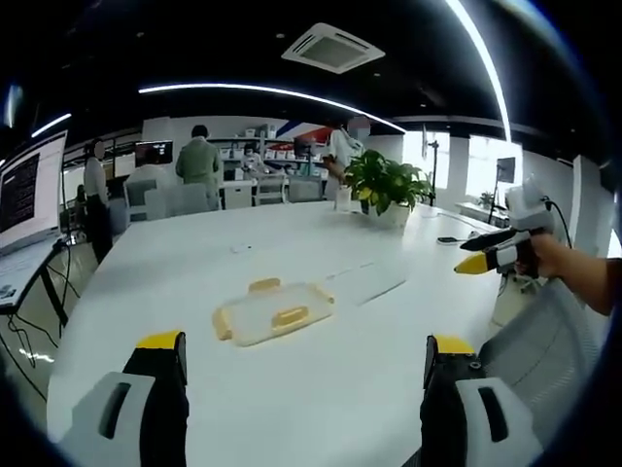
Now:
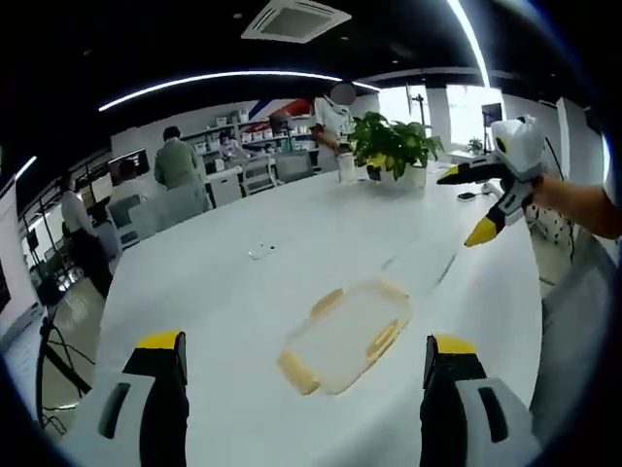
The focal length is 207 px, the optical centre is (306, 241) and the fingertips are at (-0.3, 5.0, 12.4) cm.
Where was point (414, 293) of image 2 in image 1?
[342, 301]
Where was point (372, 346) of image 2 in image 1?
[277, 318]
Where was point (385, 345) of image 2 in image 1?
[292, 324]
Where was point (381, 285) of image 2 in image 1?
[314, 287]
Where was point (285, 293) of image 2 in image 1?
[243, 277]
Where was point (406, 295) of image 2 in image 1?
[330, 298]
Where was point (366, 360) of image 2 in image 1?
[272, 329]
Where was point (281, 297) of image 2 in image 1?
[238, 279]
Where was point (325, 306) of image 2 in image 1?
[261, 289]
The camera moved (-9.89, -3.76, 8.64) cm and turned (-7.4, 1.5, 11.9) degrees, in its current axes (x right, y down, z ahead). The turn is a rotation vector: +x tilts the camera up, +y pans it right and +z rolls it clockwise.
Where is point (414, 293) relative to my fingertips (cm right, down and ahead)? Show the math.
Same point in image 1: (342, 301)
Lens distortion: too large to triangulate
Depth ≈ 29.2 cm
Right of the camera ≈ 17.3 cm
Down from the camera ≈ 8.3 cm
Offset = (right, down, depth) - fingertips = (17.3, 8.3, 29.2) - (-0.3, 5.0, 12.4) = (17.6, 3.3, 16.8) cm
Between the fingers? no
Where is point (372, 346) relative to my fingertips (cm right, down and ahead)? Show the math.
Same point in image 1: (277, 318)
Lens distortion: too large to triangulate
Depth ≈ 19.8 cm
Right of the camera ≈ 7.3 cm
Down from the camera ≈ 11.6 cm
Offset = (right, down, depth) - fingertips = (7.3, 11.6, 19.8) - (-0.3, 5.0, 12.4) = (7.6, 6.6, 7.4) cm
Between the fingers? no
